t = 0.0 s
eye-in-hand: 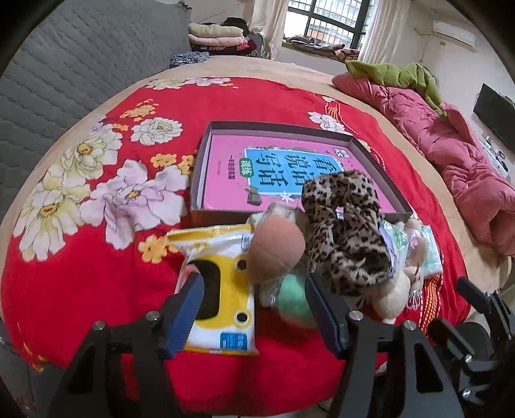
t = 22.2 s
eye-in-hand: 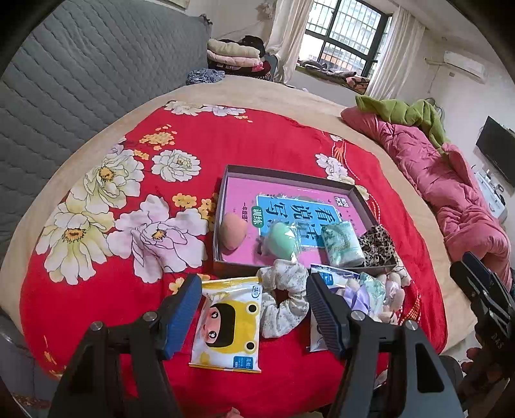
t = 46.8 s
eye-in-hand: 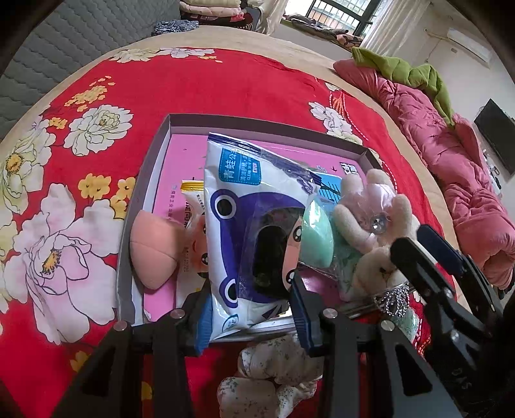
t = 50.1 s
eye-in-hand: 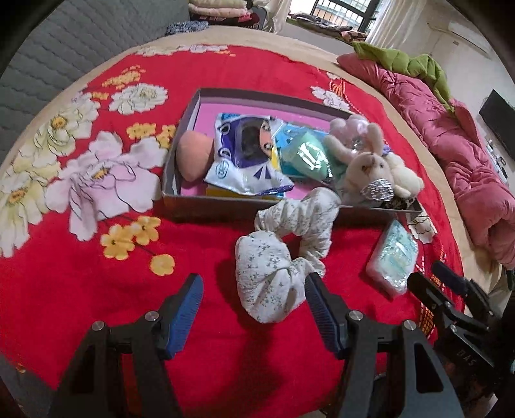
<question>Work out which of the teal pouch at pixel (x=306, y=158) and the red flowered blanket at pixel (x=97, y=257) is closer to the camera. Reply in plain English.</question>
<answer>The red flowered blanket sits closer.</answer>
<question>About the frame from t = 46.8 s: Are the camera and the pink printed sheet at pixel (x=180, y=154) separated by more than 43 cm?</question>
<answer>Nope</answer>
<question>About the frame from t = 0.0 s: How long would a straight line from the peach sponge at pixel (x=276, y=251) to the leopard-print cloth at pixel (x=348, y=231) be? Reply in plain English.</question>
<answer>Around 5.4 cm, point to point.</answer>
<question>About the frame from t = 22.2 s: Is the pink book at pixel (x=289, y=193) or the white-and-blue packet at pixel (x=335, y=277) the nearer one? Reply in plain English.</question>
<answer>Going with the white-and-blue packet.</answer>
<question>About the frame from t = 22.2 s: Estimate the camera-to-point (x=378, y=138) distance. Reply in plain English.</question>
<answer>Roughly 88.3 cm.</answer>
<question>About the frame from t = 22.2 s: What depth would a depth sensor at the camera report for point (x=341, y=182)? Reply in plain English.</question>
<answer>42.0 cm or so.</answer>
